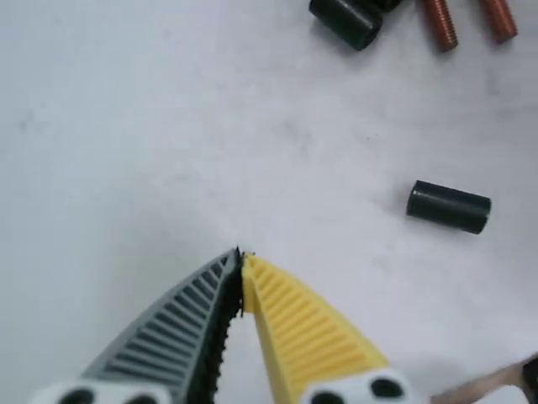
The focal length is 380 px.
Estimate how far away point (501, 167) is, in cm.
17.7
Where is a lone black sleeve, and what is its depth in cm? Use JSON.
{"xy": [448, 206], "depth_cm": 17.3}
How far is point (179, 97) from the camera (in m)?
0.23
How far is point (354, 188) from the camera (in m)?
0.20
